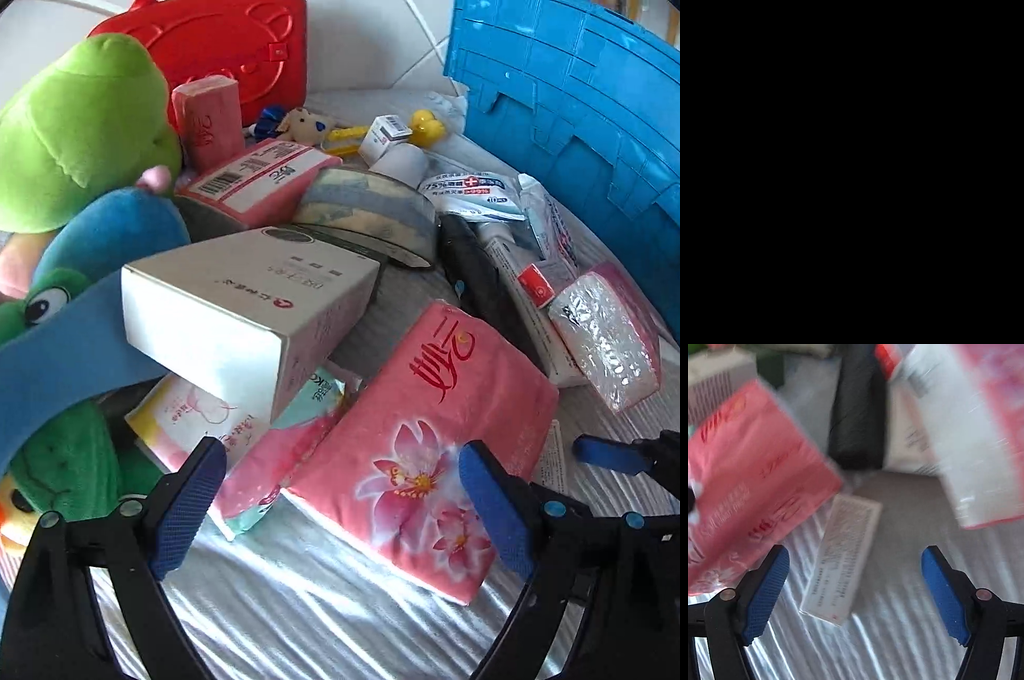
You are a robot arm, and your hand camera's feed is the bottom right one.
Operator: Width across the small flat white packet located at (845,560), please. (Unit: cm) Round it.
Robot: about 3 centimeters
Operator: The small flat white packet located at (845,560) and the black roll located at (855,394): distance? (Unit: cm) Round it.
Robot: about 10 centimeters
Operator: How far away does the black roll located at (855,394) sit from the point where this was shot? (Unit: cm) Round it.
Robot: about 13 centimeters
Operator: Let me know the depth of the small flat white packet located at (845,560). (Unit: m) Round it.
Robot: about 0.13 meters
